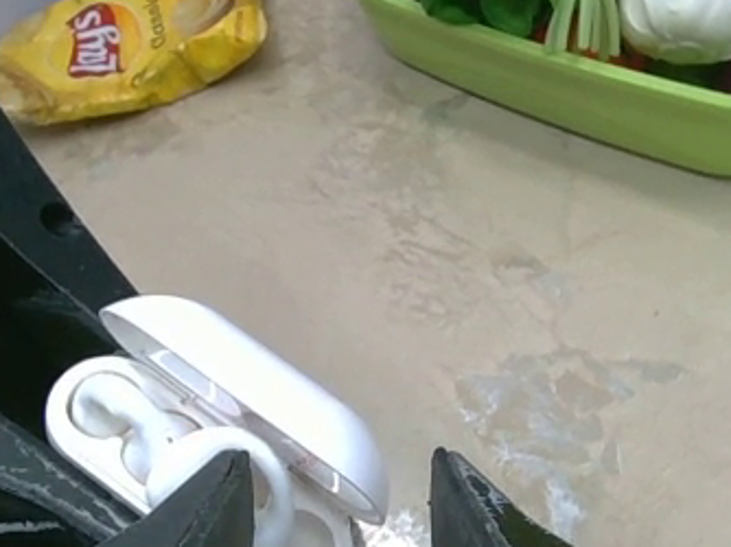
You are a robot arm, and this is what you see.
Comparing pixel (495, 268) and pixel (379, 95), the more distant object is pixel (379, 95).
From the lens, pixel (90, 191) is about 62.1 centimetres away.
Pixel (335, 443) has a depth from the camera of 14.7 centimetres.
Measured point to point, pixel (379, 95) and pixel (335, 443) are 49.4 centimetres apart.
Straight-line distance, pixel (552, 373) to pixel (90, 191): 35.7 centimetres.
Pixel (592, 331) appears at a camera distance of 46.6 centimetres.
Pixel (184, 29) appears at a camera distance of 66.8 centimetres.
